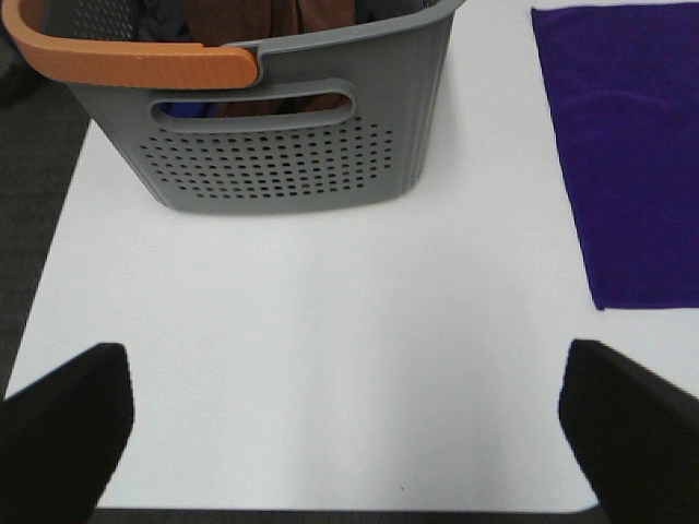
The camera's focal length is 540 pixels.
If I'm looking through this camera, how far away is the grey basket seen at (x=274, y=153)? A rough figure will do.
approx. 0.38 metres
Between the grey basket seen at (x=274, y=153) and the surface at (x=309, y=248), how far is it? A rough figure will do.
approx. 0.10 metres
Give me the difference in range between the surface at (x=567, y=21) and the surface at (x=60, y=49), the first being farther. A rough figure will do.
approx. 0.26 metres
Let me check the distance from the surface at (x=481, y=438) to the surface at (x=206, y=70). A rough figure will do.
approx. 0.29 metres
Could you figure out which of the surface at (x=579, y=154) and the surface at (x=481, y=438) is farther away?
the surface at (x=579, y=154)
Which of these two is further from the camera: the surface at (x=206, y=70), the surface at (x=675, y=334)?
the surface at (x=675, y=334)
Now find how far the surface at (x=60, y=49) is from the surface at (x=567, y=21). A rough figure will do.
approx. 0.47 metres
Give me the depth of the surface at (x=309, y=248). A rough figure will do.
approx. 0.45 metres
